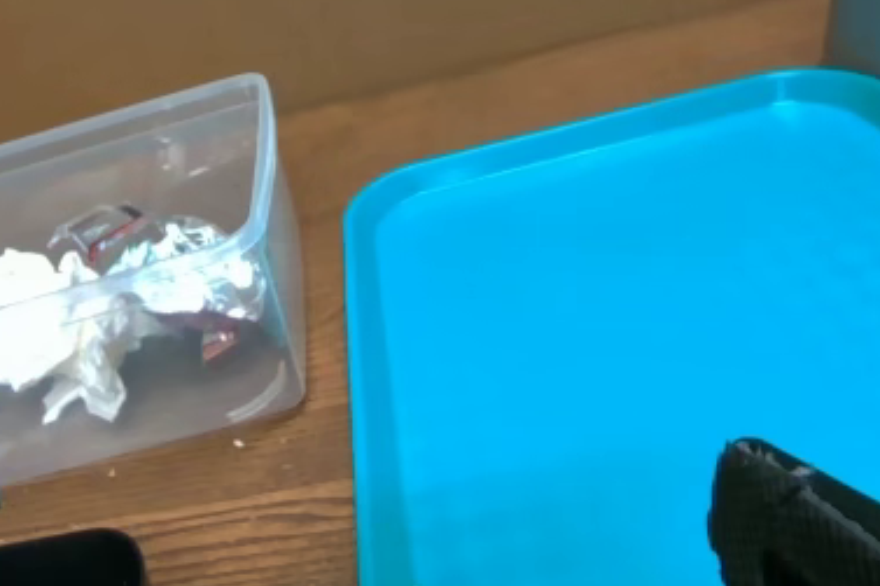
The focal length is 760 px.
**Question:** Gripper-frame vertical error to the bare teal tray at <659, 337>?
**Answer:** 11.9 centimeters down

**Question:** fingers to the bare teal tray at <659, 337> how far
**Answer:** Around 25.7 centimeters

